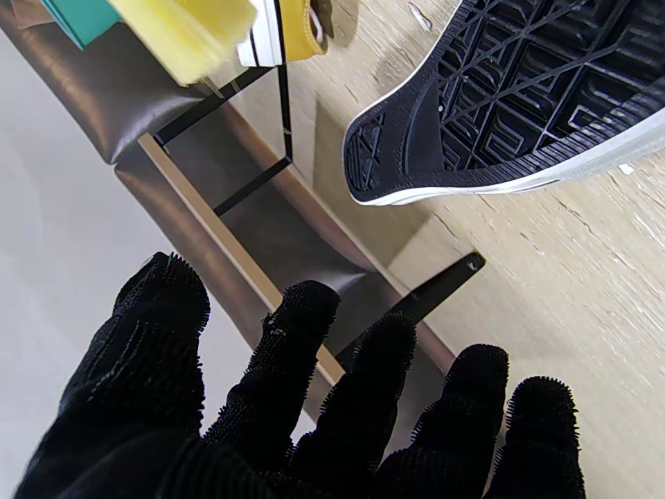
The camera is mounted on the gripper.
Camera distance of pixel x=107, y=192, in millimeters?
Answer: 525 millimeters.
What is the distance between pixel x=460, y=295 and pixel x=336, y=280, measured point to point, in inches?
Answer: 8.3 inches.
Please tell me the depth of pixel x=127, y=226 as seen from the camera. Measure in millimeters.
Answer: 521 millimeters.
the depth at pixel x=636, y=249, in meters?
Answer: 0.208 meters.
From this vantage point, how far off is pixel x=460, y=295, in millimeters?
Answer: 391 millimeters.
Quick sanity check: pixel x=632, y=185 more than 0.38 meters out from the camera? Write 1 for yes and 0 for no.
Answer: 0
